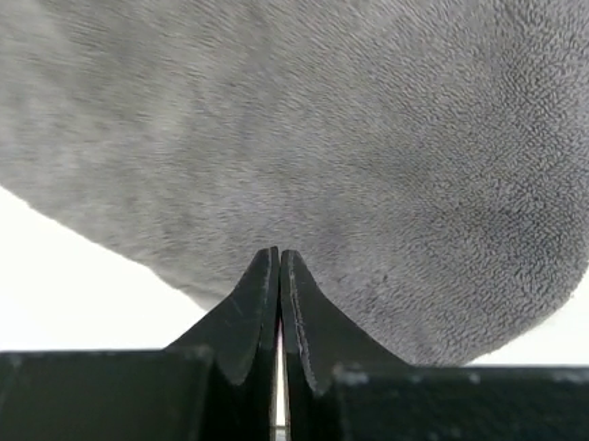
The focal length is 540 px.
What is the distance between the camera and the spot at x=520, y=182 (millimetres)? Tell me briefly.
The spot at x=520, y=182 lies at roughly 181 mm from the camera.
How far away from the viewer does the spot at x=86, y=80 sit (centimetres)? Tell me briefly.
The camera sees the spot at x=86, y=80 at a depth of 21.2 cm.
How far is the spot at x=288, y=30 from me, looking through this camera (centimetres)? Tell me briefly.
From the lens, the spot at x=288, y=30 is about 18.3 cm away.
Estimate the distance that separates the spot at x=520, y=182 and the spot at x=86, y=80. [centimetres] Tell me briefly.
Going straight from the spot at x=520, y=182 to the spot at x=86, y=80 covers 17.0 cm.
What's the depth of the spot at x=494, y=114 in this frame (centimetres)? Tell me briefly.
The z-distance from the camera to the spot at x=494, y=114 is 17.5 cm.
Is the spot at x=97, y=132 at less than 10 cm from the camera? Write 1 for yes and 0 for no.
0
